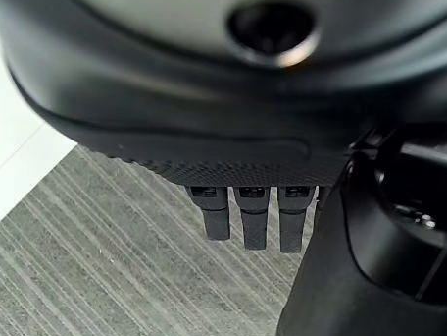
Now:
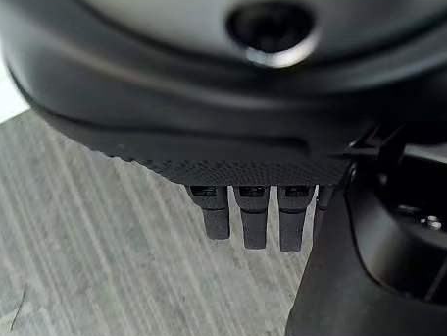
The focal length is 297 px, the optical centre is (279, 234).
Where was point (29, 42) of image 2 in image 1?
on the gripper
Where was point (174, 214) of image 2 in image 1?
[150, 285]
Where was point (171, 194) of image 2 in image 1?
[139, 268]
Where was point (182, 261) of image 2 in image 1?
[174, 327]
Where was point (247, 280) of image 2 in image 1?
[242, 319]
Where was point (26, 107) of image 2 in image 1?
out of view
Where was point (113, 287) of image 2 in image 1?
out of view
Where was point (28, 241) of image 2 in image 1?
out of view
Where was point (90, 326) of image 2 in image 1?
out of view
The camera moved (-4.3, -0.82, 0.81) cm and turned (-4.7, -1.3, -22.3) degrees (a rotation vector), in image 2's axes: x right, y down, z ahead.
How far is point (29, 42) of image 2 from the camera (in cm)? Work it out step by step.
Same point in image 1: it moves with the camera, so can't triangulate
Depth ≈ 4.5 cm
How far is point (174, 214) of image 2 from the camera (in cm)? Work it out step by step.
Same point in image 1: (150, 285)
Lens distortion: small
With the camera's turn undone = (150, 285) rotated by (4.7, 1.3, 22.3) degrees = (153, 210)
Parallax in x = 153 - 174 = -21 px
Pixels from centre = 153 - 279 = -126 px
Depth = (focal length * move right - pixels from centre * move ahead) / parallax = (297 * (-4.3) - (-126) * 0.81) / (-21) = (-1277.1 - (-102.06)) / (-21) = -1175.04 / (-21) = 56.0 cm
